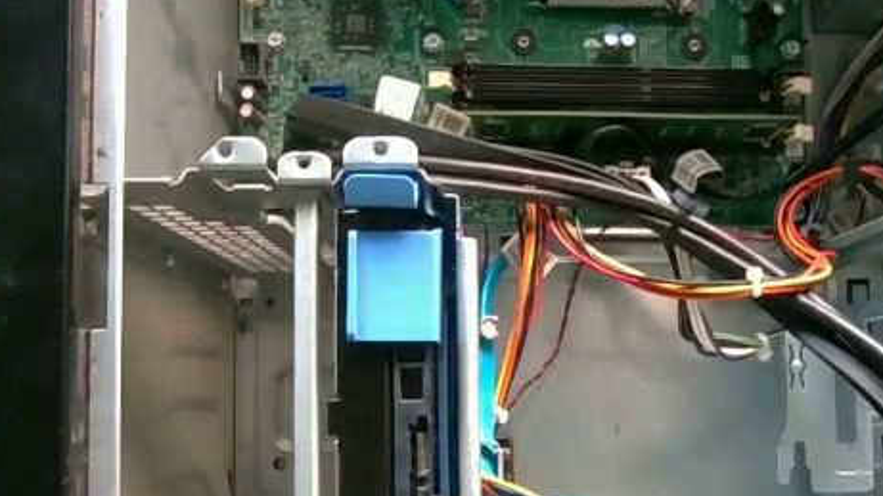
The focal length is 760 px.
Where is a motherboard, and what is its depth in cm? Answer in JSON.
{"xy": [608, 25], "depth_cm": 32.7}
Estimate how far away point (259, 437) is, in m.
0.32
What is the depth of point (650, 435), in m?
0.34
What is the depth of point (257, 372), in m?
0.33
